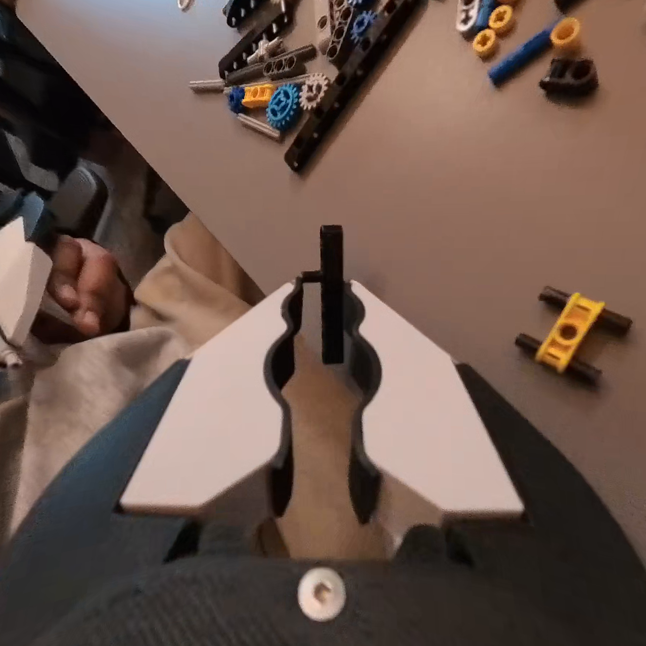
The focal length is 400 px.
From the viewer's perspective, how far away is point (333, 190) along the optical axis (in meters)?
0.183

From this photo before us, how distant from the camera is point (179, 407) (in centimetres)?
8.2

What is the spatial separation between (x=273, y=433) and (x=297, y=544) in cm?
17.5

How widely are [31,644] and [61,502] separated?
0.020m

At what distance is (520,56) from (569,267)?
73 millimetres

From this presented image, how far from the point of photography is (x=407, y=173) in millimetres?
160

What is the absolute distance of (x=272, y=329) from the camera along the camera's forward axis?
0.105 metres

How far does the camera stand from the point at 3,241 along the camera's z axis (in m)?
0.218

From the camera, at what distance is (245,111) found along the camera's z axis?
224 mm

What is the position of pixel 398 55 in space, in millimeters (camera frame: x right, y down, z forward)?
(32, -112, 166)

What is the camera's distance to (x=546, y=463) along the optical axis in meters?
0.071

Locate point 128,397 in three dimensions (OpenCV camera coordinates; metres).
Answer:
(-0.109, 0.042, 0.224)

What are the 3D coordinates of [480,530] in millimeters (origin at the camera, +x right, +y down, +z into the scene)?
(24, 32, 61)

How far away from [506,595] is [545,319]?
9.6 centimetres

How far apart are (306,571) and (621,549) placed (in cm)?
4.6

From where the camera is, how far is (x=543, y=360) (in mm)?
120

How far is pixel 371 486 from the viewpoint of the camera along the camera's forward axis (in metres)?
0.073

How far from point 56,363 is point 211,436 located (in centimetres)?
19.9
